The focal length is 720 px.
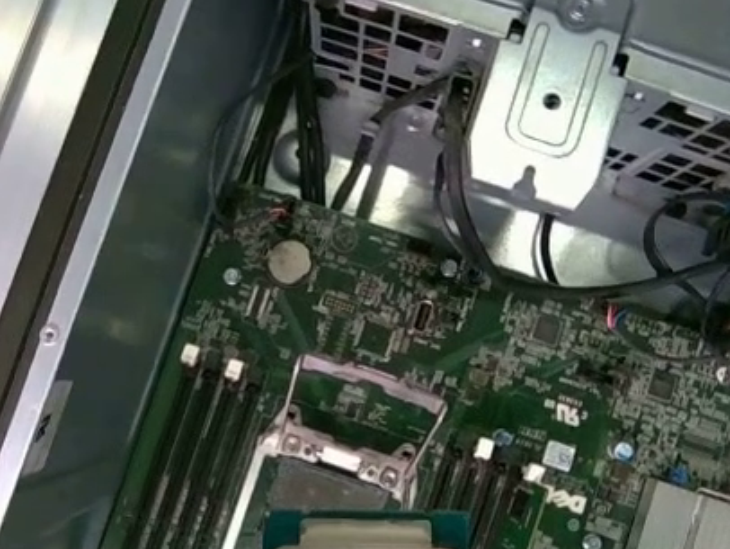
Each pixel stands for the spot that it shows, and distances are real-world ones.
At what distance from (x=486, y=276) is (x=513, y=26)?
11.1 cm

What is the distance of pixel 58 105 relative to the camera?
35.9cm

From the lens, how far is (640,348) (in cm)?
33.5

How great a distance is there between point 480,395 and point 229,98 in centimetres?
17.1

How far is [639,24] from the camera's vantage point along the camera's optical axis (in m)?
0.268

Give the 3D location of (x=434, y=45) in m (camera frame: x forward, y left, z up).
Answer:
(0.289, -0.027, 0.090)

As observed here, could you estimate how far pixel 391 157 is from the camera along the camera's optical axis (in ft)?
1.173

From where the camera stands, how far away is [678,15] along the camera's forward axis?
269 millimetres

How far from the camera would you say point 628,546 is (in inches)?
12.56

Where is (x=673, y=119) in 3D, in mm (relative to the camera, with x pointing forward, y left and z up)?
(286, -119, 59)

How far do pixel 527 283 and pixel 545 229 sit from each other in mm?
34

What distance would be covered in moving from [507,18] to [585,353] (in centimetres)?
15.3

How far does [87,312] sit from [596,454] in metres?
0.240

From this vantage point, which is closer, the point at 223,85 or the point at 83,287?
the point at 83,287

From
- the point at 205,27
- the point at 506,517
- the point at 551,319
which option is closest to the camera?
the point at 205,27

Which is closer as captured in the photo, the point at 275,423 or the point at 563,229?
the point at 275,423

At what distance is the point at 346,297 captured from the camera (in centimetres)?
33.2

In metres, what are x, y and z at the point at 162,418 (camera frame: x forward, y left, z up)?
(0.318, 0.092, -0.066)

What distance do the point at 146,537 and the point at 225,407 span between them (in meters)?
0.069

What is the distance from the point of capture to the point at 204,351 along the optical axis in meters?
0.320

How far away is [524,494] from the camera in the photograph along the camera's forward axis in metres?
0.312

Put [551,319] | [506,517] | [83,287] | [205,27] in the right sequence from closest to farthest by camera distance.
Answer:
[83,287] < [205,27] < [506,517] < [551,319]

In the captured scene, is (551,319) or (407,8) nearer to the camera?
(407,8)
